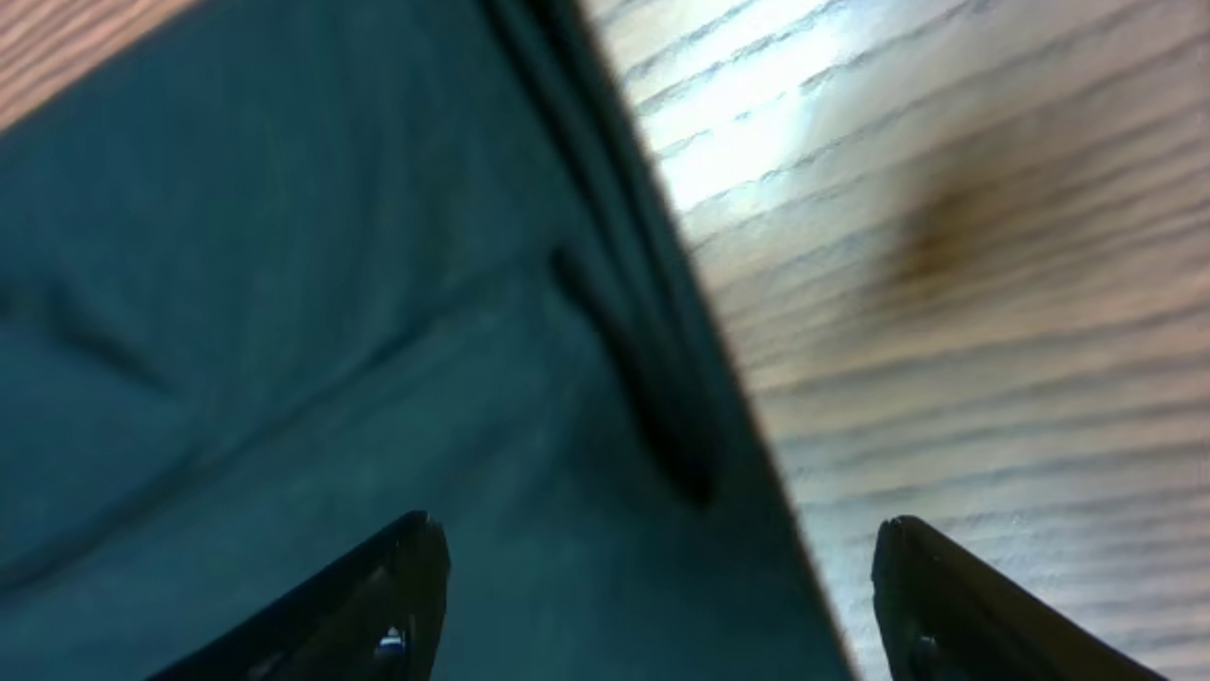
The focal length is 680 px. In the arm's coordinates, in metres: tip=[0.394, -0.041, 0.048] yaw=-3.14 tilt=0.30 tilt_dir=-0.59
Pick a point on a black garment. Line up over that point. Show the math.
Black garment: pixel (353, 314)
Going straight down, the gripper lands at: (722, 401)
Error right in the image ~ -0.093 m
Error up in the image ~ 0.012 m
Image right, in the arm's axes = (cos(yaw), sin(yaw)) = (cos(-3.14), sin(-3.14)) = (-1.000, -0.002)
Image up, in the arm's axes = (-sin(yaw), cos(yaw)) = (0.002, -1.000)
Move = error right * image right + error up * image up = -0.093 * (-1.000, -0.002) + 0.012 * (0.002, -1.000) = (0.093, -0.012) m
New position = tip + move = (0.394, -0.041) + (0.093, -0.012) = (0.487, -0.053) m
Distance to move = sqrt(0.093**2 + (-0.012)**2) = 0.094 m
Already lined up (within 0.02 m)? 0.094 >= 0.02, so no
